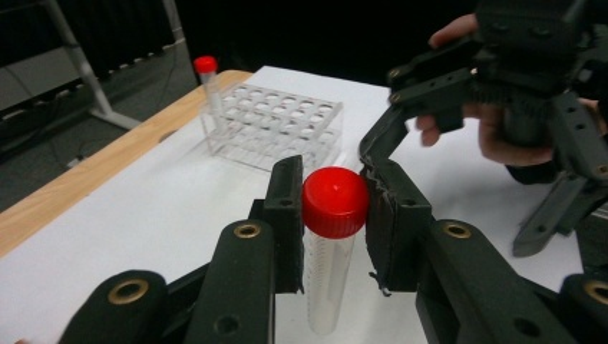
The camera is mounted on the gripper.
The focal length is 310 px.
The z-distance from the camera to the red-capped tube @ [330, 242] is 9.5 cm.
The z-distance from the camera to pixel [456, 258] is 6.3 cm.
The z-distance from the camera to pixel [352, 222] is 8.8 cm.
